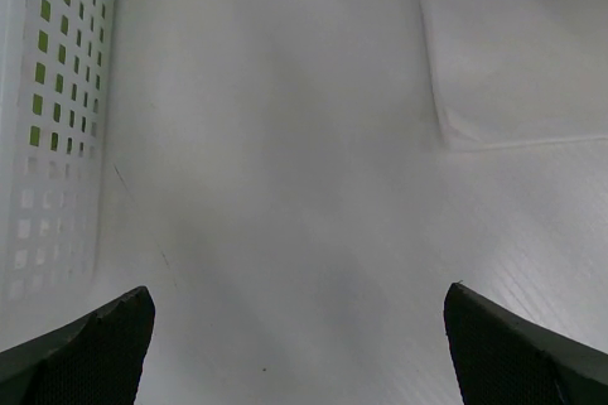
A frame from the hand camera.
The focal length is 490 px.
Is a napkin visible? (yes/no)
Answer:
yes
